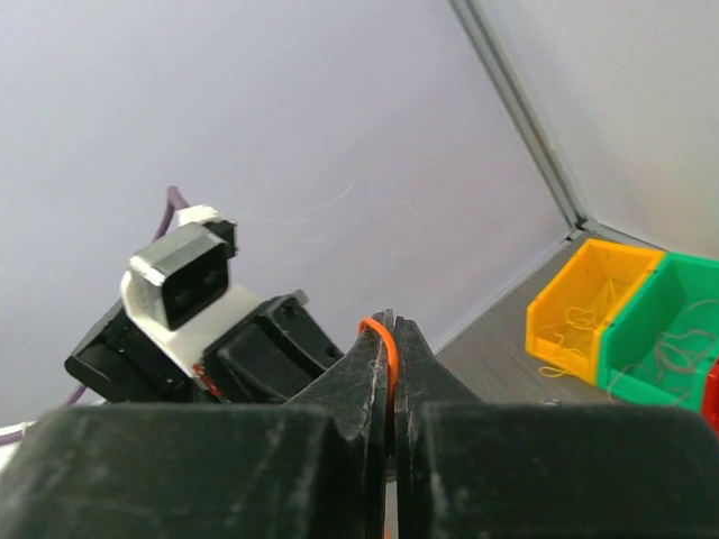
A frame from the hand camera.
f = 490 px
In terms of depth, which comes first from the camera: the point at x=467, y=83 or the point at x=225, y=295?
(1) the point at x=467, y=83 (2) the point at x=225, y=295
2

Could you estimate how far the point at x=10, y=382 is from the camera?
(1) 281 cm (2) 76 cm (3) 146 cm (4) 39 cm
2

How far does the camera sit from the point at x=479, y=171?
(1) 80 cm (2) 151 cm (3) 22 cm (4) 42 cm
1

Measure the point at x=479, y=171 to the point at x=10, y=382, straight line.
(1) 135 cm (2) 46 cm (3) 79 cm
3

